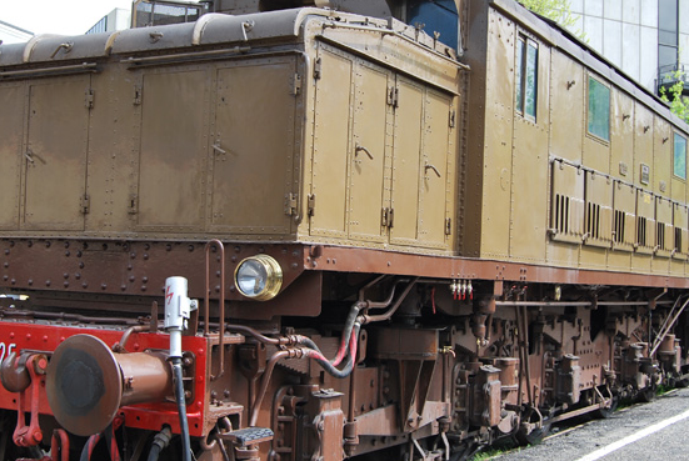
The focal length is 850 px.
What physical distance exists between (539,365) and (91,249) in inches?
205

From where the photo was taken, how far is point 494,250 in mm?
7121

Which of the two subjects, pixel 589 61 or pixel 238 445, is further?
pixel 589 61

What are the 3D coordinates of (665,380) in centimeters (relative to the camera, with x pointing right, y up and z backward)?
(529, -247, -1419)

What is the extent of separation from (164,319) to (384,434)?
2.28 m

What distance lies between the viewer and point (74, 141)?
19.6 ft

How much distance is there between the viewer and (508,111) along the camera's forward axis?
738 centimetres

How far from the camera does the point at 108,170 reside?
5.82 metres

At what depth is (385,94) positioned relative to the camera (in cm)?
602

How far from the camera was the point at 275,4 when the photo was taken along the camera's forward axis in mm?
7073

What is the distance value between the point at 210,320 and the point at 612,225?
21.2 ft

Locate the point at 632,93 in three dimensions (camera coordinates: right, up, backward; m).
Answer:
(3.79, 1.81, -11.30)

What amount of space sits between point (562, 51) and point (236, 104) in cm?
455

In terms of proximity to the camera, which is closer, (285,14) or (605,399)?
(285,14)

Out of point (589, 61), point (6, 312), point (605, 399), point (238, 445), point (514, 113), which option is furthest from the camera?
point (605, 399)

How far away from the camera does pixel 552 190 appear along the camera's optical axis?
333 inches

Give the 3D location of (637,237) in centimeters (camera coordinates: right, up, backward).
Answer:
(385, -10, -1130)

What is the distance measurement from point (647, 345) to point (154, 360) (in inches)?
380

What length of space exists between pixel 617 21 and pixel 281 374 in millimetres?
32145

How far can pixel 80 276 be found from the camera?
5.82 metres

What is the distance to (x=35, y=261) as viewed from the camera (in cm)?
602

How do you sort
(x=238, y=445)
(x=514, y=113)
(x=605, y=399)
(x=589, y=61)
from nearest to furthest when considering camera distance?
(x=238, y=445)
(x=514, y=113)
(x=589, y=61)
(x=605, y=399)

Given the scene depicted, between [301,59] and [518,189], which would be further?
[518,189]
